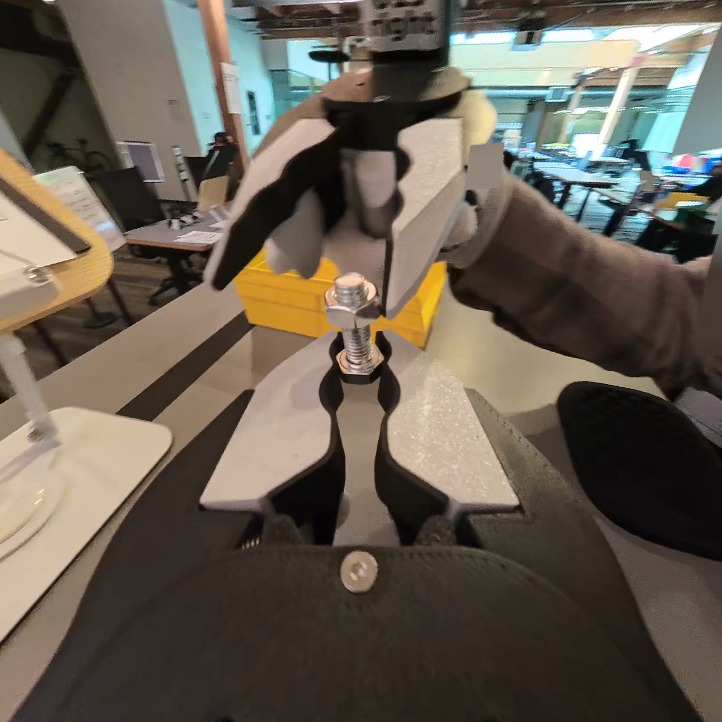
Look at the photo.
The distance from the camera to the sleeve near x=578, y=297 is 24.4 cm.
The distance separating the grey table near x=203, y=351 and the surface at x=162, y=403 is roughly 10.4 cm.
The depth of the nut near x=351, y=310 is 8.9 cm.
The camera is separated from the surface at x=288, y=398 by 9.0 cm.
The camera's distance to the bolt near x=354, y=343 comes out to 10.2 cm.
